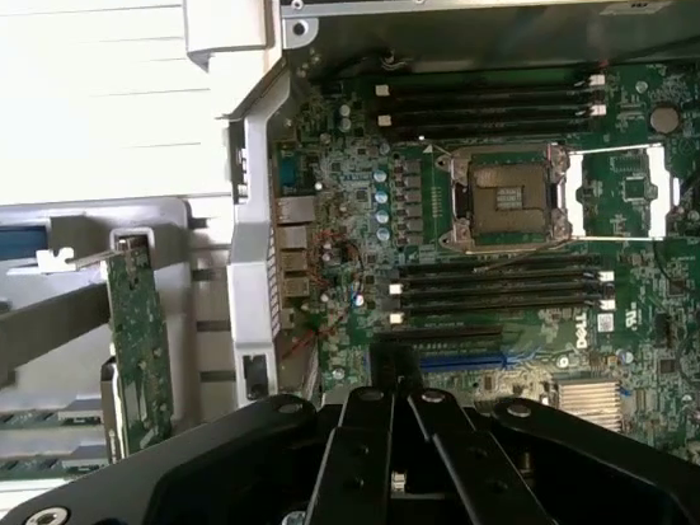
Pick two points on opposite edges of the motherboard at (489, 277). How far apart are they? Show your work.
Actual size: about 23.5 cm
Edges: (484, 73), (493, 400)
Size in the image = sqrt((493 - 484)^2 + (400 - 73)^2) = 327 px
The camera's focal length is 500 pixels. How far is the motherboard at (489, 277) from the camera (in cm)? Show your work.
Distance from the camera = focal length * actual size / size in the image = 500 * 23.5 / 327 = 35.9 cm
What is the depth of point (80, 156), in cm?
37.8
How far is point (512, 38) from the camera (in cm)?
28.8
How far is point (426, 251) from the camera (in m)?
0.36
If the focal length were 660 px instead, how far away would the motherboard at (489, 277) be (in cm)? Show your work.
Distance from the camera = focal length * actual size / size in the image = 660 * 23.5 / 327 = 47.4 cm
